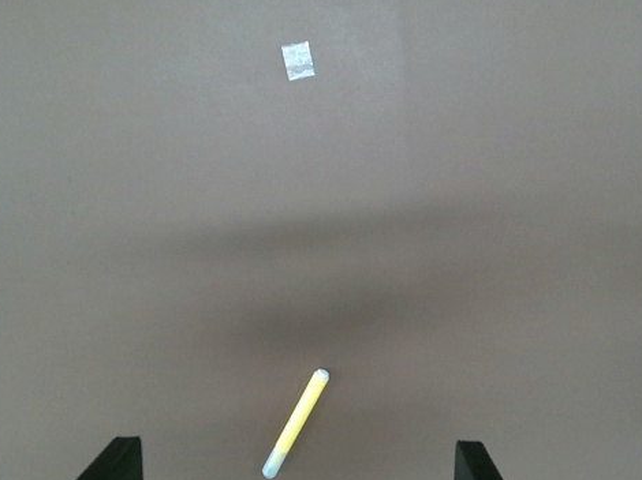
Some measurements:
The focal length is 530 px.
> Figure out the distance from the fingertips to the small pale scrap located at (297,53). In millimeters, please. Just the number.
382
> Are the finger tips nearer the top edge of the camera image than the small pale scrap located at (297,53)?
no
